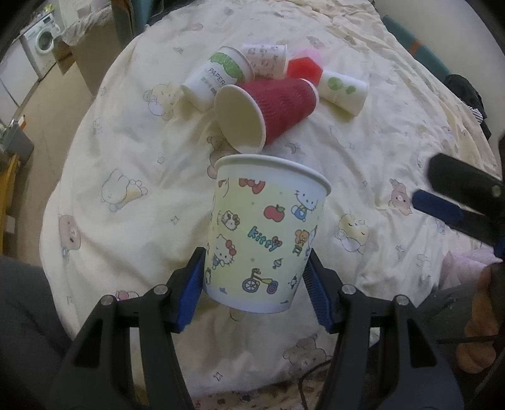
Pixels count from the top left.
The real width of the cartoon-print paper cup at (261, 233) is roughly 0.055 m.
Between the white green-dotted cup at (344, 90) and the red ribbed cup at (268, 110), the one lying at greater depth is the white green-dotted cup.
Looking at the cream quilt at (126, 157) and the small patterned cup at (268, 58), the one further back is the small patterned cup.
